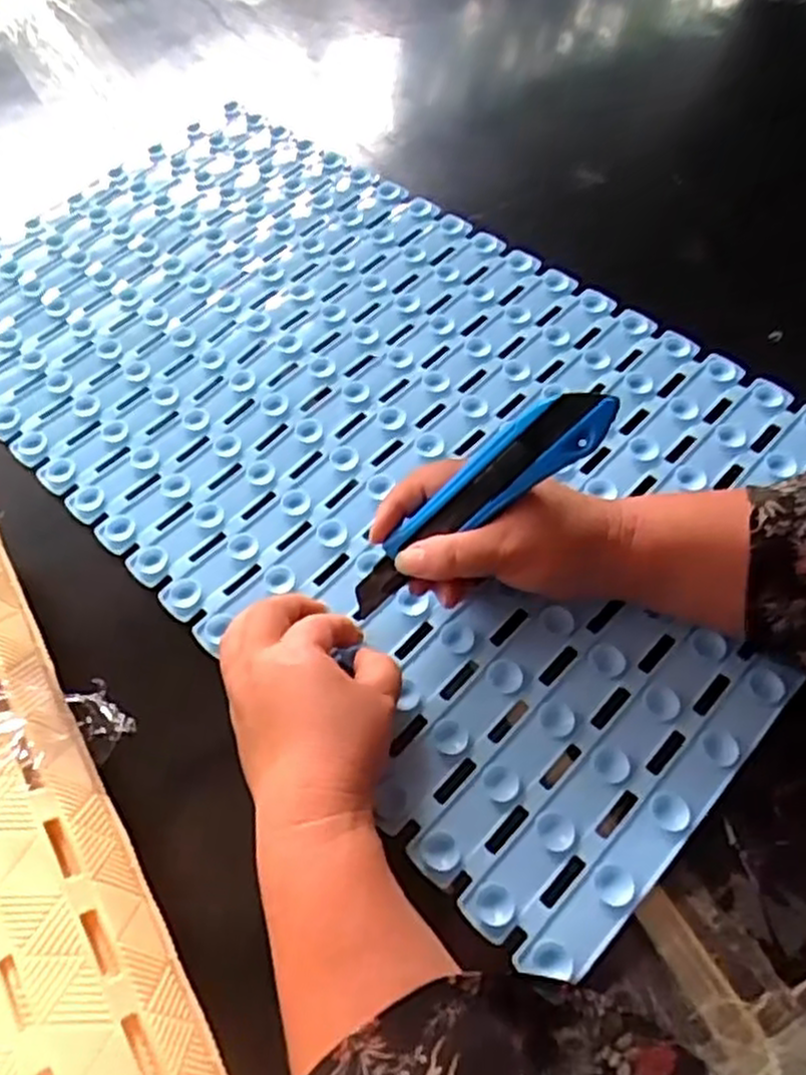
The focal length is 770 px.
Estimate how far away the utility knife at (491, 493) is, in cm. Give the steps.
Edge pixels: (356, 590), (617, 398)
Physical size parallel to the image plane ≈ 18.1 cm
Size in the image = √((617 − 356)² + (590 − 398)²) = 324 px
Distance = focal length × physical size / size in the image = 770 × 18.1 / 324 = 43.0 cm
